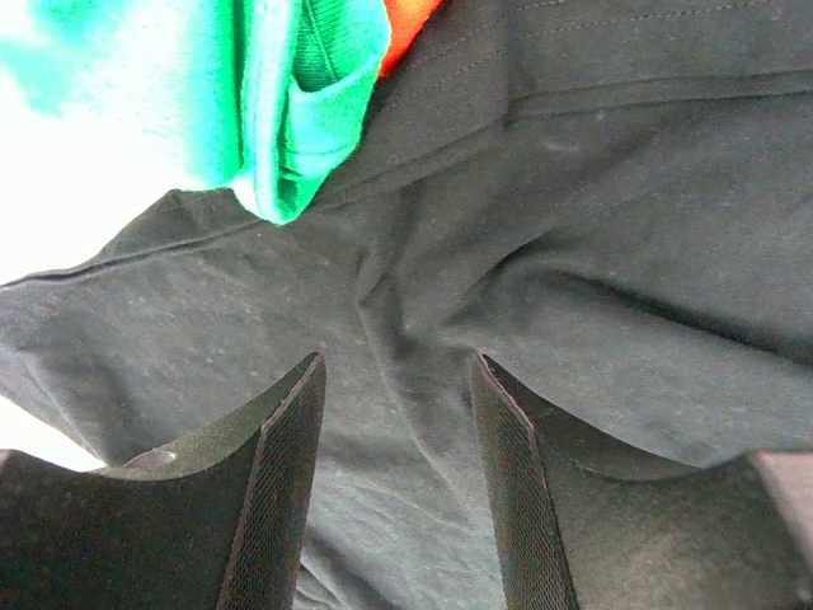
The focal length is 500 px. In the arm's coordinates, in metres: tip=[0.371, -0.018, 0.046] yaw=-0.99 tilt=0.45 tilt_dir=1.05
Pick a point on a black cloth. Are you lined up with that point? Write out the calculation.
Black cloth: pixel (572, 200)
Going straight down, the gripper lands at: (415, 322)
Gap right in the picture: about 0.047 m
Gap up in the picture: about 0.046 m
Picture right, in the arm's axes = (cos(yaw), sin(yaw)) = (cos(-0.99), sin(-0.99)) = (0.549, -0.836)
Picture up, in the arm's axes = (-sin(yaw), cos(yaw)) = (0.836, 0.549)
Move = gap right * picture right + gap up * picture up = 0.047 * (0.549, -0.836) + 0.046 * (0.836, 0.549) = (0.064, -0.014) m
New position = tip + move = (0.371, -0.018) + (0.064, -0.014) = (0.435, -0.032) m
Length of the move = sqrt(0.064^2 + (-0.014)^2) = 0.066 m
Lined up (within 0.02 m)? 0.066 >= 0.02, so no
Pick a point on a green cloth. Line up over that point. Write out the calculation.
Green cloth: pixel (244, 94)
Going straight down, the gripper lands at: (415, 322)
Gap right in the picture: about -0.034 m
Gap up in the picture: about 0.076 m
Picture right, in the arm's axes = (cos(yaw), sin(yaw)) = (cos(-0.99), sin(-0.99)) = (0.549, -0.836)
Picture up, in the arm's axes = (-sin(yaw), cos(yaw)) = (0.836, 0.549)
Move = gap right * picture right + gap up * picture up = -0.034 * (0.549, -0.836) + 0.076 * (0.836, 0.549) = (0.045, 0.070) m
New position = tip + move = (0.371, -0.018) + (0.045, 0.070) = (0.416, 0.052) m
Length of the move = sqrt(0.045^2 + 0.070^2) = 0.083 m
Lined up already (within 0.02 m)? 0.083 >= 0.02, so no
